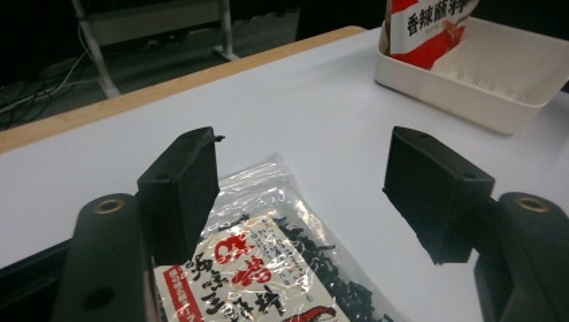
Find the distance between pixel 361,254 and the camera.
It's 25.1 cm away.

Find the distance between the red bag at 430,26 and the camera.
It's 41.2 cm away.

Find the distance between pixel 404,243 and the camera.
It's 26.1 cm away.

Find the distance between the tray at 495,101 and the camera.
It's 36.3 cm away.

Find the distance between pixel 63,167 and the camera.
It's 30.6 cm away.

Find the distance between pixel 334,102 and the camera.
It's 42.5 cm away.

